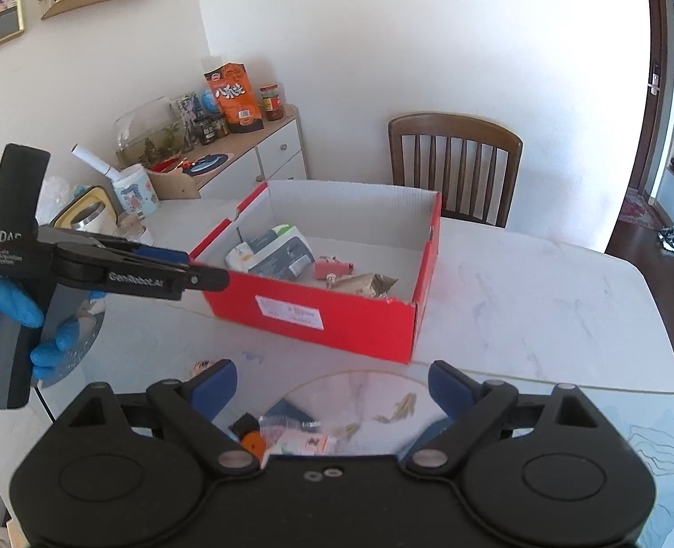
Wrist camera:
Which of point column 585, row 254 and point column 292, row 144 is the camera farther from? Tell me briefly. Point column 292, row 144 is deeper.
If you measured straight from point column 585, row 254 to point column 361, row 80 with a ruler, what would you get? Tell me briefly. Just about 36.3 inches.
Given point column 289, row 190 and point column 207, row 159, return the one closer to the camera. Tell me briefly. Point column 289, row 190 is closer.
